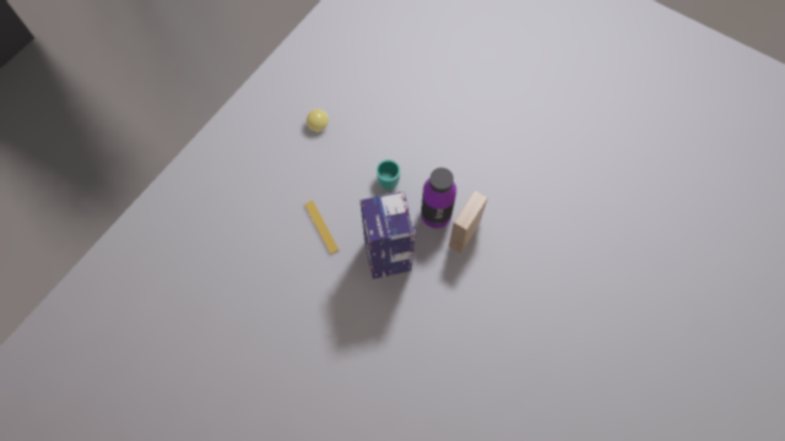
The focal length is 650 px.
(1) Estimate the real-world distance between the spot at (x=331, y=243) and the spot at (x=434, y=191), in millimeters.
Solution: 166 mm
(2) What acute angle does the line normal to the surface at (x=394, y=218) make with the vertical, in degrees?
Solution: 0°
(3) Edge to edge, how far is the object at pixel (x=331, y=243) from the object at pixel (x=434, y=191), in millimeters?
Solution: 121 mm
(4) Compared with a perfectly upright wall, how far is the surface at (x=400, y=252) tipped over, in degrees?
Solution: 0°
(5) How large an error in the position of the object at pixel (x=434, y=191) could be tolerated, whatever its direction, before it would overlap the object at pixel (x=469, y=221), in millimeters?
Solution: 17 mm
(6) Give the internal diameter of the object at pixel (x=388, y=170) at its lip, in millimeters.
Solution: 29 mm
